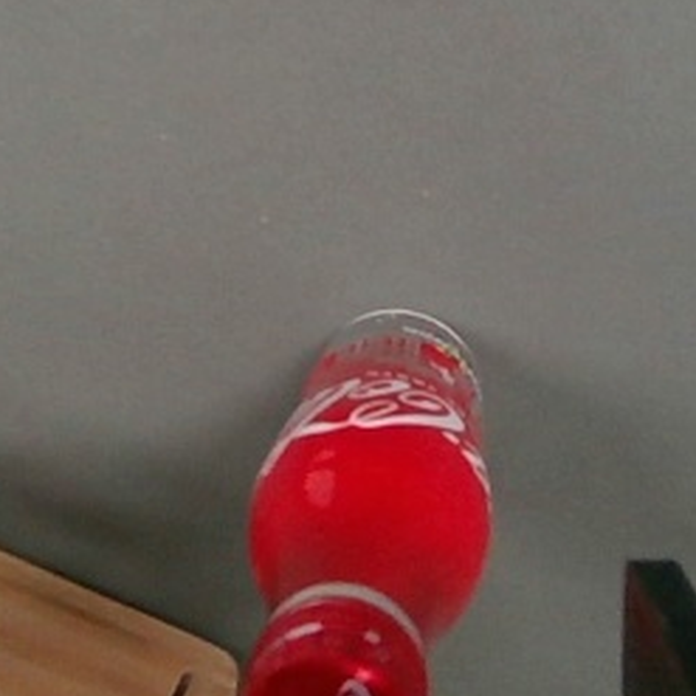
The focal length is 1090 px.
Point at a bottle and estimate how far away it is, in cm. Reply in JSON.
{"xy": [367, 525], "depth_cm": 21.9}
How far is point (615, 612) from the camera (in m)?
0.348
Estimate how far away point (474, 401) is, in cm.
29.8
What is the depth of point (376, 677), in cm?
16.6
